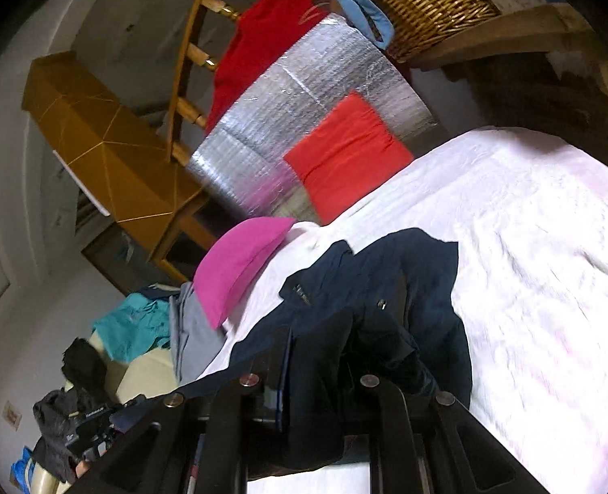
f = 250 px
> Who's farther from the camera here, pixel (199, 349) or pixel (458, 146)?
pixel (199, 349)
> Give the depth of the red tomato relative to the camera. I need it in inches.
I can't see the red tomato here.
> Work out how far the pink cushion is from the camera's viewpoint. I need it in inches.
about 27.8 inches
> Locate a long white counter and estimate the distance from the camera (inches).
I don't see any long white counter in this image.
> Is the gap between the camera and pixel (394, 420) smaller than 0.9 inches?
no
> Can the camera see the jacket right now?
yes
